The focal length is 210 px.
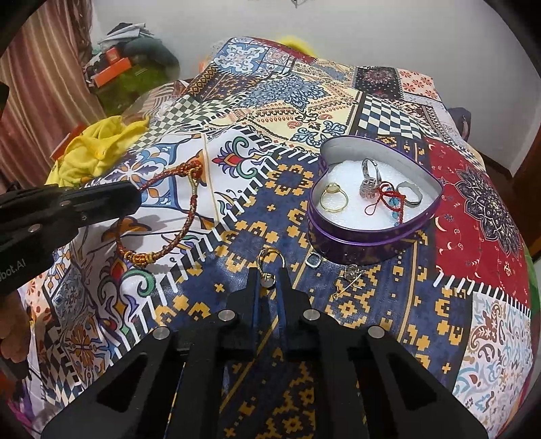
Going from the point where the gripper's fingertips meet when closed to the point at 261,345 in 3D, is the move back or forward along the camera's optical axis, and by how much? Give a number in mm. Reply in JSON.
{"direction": "back", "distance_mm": 30}

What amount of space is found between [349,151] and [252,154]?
9.2 cm

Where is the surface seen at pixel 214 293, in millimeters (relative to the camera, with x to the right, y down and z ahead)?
(-30, 43, 120)

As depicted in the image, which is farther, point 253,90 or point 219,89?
point 219,89

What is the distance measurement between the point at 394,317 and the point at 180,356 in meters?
0.11

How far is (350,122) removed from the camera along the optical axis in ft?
0.69

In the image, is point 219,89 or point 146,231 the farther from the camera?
point 219,89

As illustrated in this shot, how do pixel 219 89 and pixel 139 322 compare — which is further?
pixel 219 89

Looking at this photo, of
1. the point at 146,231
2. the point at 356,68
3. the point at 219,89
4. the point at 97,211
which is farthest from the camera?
the point at 356,68

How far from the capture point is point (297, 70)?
16.53 inches

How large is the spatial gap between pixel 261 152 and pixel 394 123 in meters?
0.18

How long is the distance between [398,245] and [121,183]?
0.17m

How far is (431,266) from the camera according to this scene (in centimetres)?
10.5

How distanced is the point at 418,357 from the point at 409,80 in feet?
2.27

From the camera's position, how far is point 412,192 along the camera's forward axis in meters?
0.12

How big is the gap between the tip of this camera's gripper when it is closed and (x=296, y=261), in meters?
0.02

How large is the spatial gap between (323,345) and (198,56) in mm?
1747

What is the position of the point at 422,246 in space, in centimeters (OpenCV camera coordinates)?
(11.3, 1.6, 11.6)

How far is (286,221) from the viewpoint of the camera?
0.15m

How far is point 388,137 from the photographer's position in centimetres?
19.0

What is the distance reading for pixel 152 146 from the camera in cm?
18.0

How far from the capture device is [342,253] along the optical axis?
0.12 metres

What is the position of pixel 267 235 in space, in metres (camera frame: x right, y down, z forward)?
(0.003, 0.008, 0.144)

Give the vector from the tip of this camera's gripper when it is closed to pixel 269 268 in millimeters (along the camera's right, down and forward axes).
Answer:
(3, -8, 0)

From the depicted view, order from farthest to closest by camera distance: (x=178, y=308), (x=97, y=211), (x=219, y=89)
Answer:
(x=219, y=89), (x=178, y=308), (x=97, y=211)

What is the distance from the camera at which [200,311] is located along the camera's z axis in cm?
10.9

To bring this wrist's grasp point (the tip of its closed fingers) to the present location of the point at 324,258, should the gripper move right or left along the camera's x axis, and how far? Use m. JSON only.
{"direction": "right", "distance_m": 0.038}
